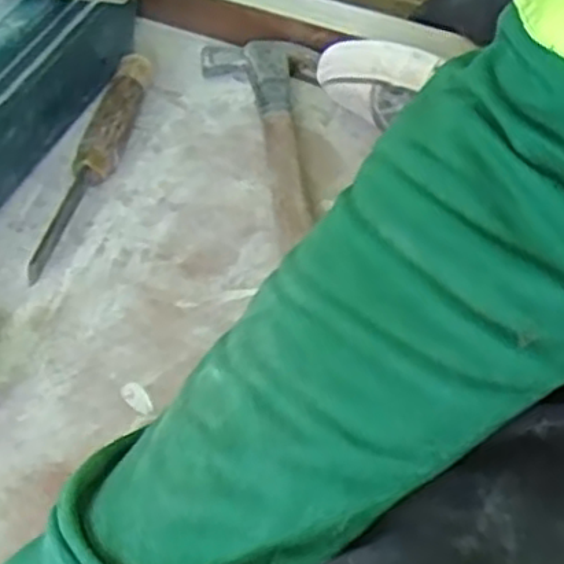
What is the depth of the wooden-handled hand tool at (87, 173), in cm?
57.9
